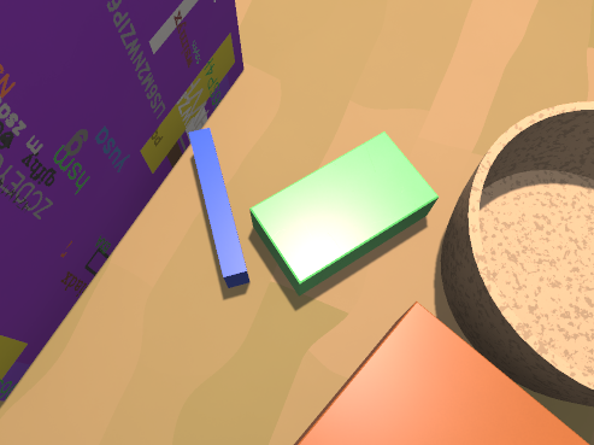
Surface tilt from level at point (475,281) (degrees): 90
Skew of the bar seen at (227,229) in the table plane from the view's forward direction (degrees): 18
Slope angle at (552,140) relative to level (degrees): 86
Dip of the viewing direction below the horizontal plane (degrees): 67
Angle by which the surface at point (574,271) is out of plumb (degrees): 90
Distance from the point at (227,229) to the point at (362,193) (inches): 2.7
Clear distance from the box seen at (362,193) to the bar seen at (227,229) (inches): 0.3
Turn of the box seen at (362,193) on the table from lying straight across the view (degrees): 33
